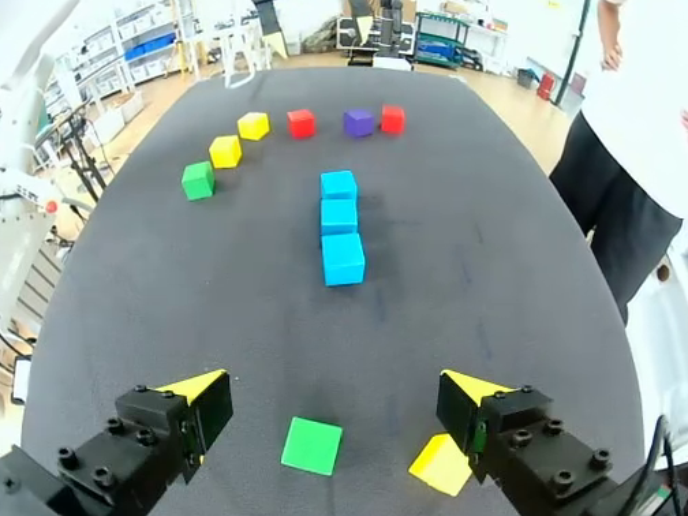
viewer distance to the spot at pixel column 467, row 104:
48.4 cm
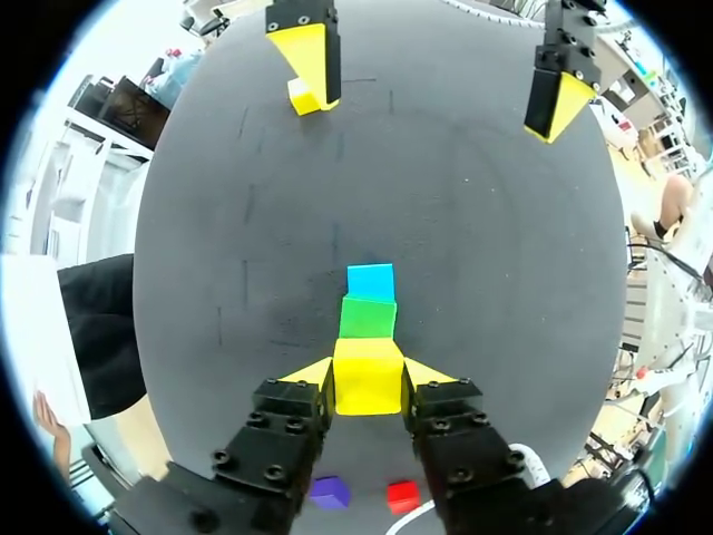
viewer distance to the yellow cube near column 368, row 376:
10.0 cm
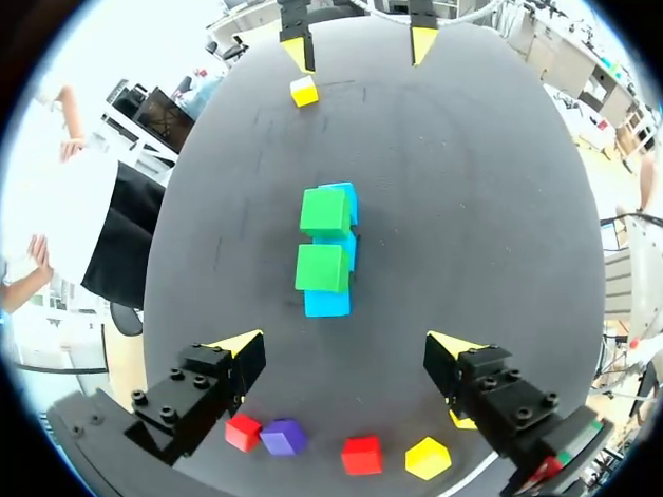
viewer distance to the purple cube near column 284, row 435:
14.7 cm
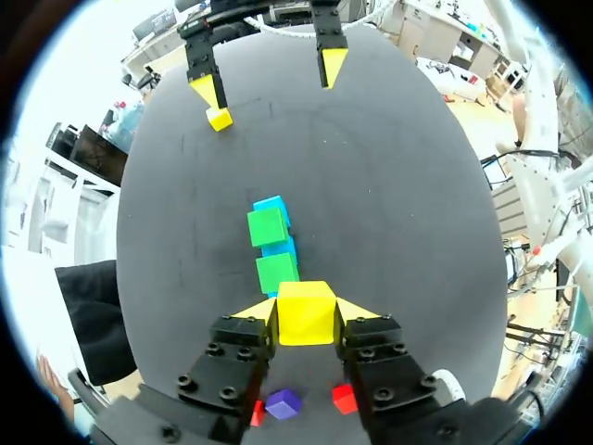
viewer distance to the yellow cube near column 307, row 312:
9.9 cm
